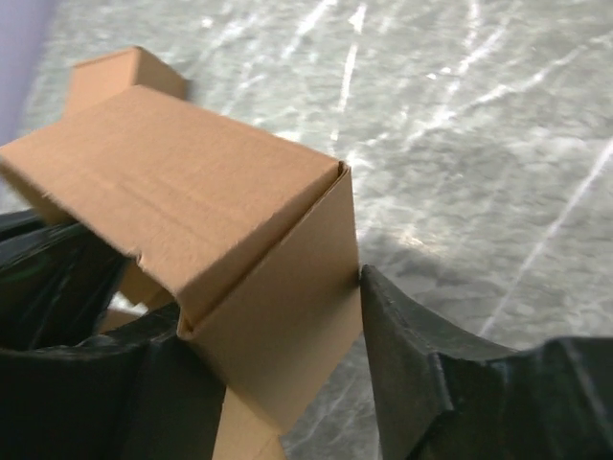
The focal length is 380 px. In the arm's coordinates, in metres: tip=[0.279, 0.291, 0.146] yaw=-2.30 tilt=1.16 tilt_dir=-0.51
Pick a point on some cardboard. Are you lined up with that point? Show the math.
Cardboard: pixel (233, 216)
Spot straight below the gripper: (300, 274)
Offset right in the picture ≈ 0.015 m (measured in the arm's xy plane; from this camera angle, the point appears left of the landing spot)
Offset up in the picture ≈ 0.008 m
Picture right, in the arm's axes = (cos(yaw), sin(yaw)) = (cos(-2.30), sin(-2.30)) = (-0.666, -0.746)
Picture up, in the arm's axes = (-sin(yaw), cos(yaw)) = (0.746, -0.666)
Move = offset right × picture right + offset up × picture up = 0.015 × (-0.666, -0.746) + 0.008 × (0.746, -0.666) = (-0.004, -0.017) m
New position = tip + move = (0.279, 0.291) + (-0.004, -0.017) = (0.275, 0.274) m
Length of the move = √((-0.004)² + (-0.017)²) = 0.017 m
Lined up (within 0.02 m)? 0.017 < 0.02, so yes
